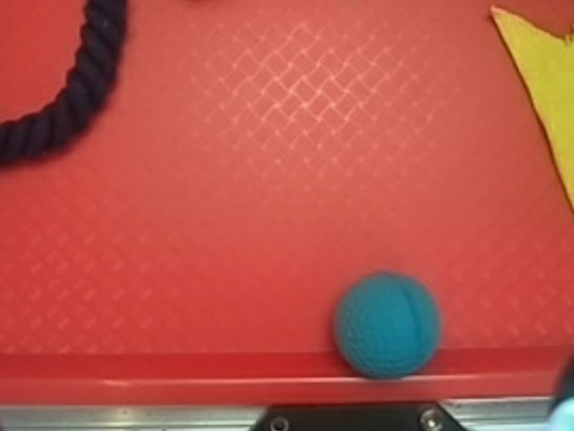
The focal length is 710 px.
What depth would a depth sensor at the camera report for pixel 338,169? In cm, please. Its depth is about 29.6 centimetres.
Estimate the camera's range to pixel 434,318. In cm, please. 26.4 centimetres or so.
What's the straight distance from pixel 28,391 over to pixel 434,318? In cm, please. The distance is about 16.0 centimetres.
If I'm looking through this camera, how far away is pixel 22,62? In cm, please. It's roughly 29.9 centimetres from the lens.
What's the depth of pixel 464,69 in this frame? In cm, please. Looks like 29.9 centimetres.
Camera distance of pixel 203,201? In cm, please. Estimated at 29.5 centimetres.
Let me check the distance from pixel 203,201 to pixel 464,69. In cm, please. Roughly 12.4 centimetres in a straight line.
